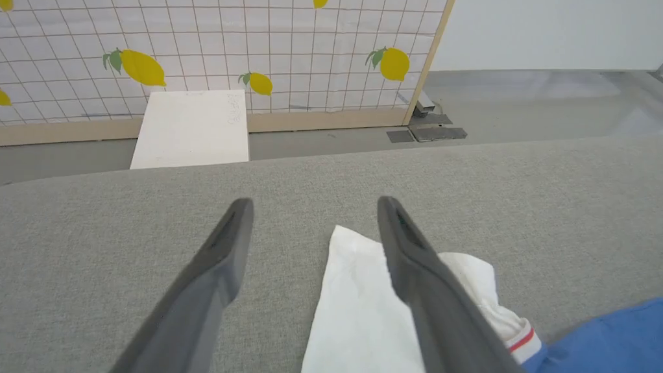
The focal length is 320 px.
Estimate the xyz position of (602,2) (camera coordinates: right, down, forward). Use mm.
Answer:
(868, -591, 1035)

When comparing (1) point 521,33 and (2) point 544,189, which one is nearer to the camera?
(2) point 544,189

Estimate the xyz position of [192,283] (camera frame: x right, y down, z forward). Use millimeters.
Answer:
(-32, 23, 71)

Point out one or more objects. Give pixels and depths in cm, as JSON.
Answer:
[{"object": "lemon-patterned panel", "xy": [181, 27], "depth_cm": 61.5}, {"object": "white box", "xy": [191, 128], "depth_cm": 65.1}]

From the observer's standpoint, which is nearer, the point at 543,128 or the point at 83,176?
the point at 83,176

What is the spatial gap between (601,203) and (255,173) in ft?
1.141

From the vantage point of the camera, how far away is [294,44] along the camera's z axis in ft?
2.305

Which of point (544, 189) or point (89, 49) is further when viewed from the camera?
point (89, 49)

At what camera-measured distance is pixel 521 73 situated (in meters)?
1.261

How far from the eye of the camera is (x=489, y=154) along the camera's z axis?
0.374m

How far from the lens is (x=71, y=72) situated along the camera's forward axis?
2.037 feet

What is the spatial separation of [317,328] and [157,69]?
692 mm

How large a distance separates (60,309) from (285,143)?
2.360 ft

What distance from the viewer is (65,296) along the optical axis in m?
0.199

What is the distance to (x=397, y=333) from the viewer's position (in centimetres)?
21.3

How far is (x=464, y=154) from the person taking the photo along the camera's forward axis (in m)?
0.374

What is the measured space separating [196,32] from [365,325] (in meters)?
0.660

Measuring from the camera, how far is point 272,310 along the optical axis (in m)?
0.213
